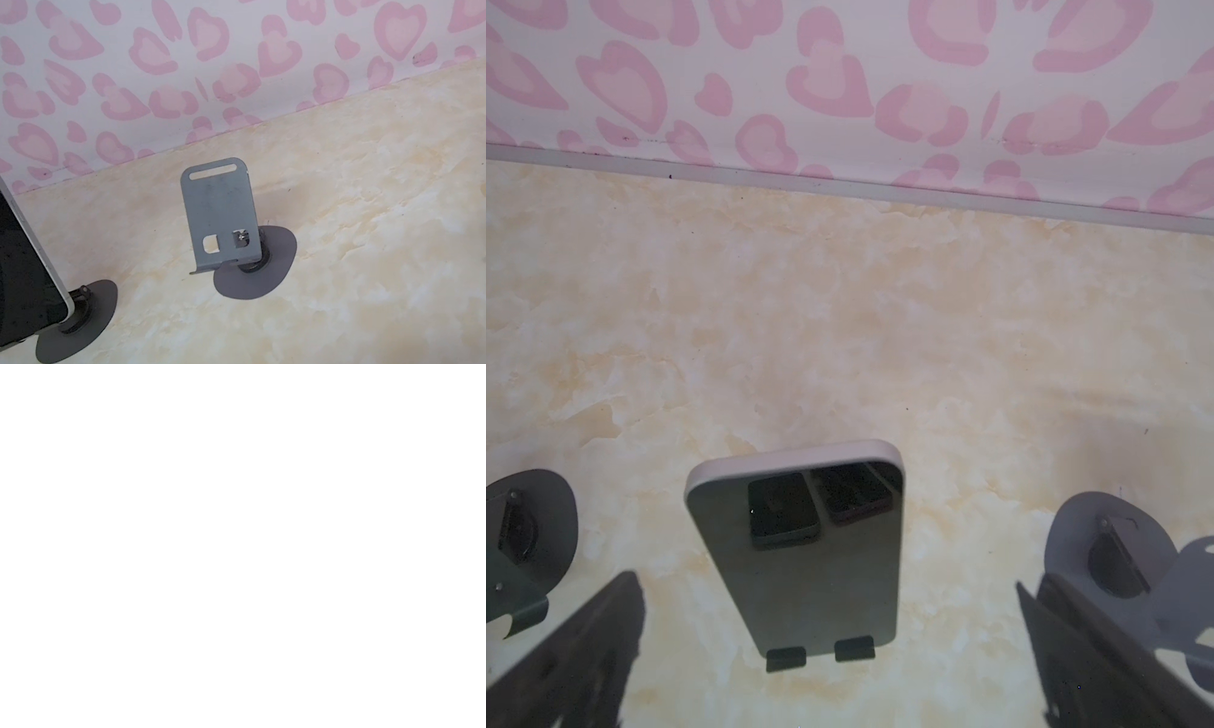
Operator: What depth does the camera see the surface at column 240, row 49 at?
Robot: 540 millimetres
Operator: Verify: the surface at column 275, row 40 has smaller depth from the camera than the surface at column 353, row 216. Answer yes or no.
Robot: No
Operator: Say which is nearer to the lens: the surface at column 403, row 123 or the surface at column 199, row 18.
Robot: The surface at column 403, row 123
